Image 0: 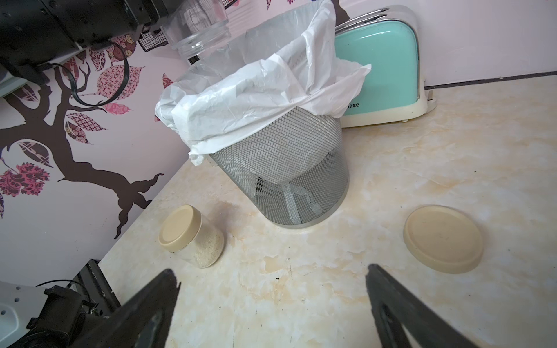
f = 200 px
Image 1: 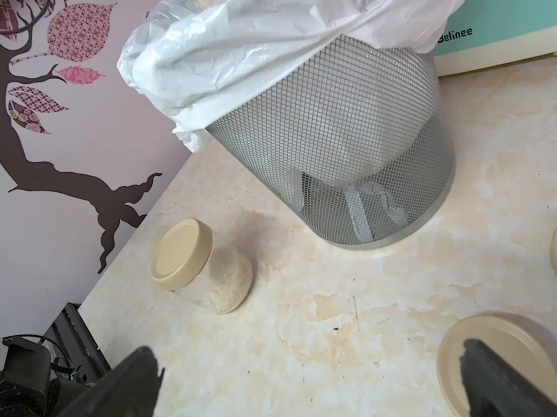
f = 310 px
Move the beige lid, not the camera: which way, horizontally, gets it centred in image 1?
right
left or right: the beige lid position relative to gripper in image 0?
right
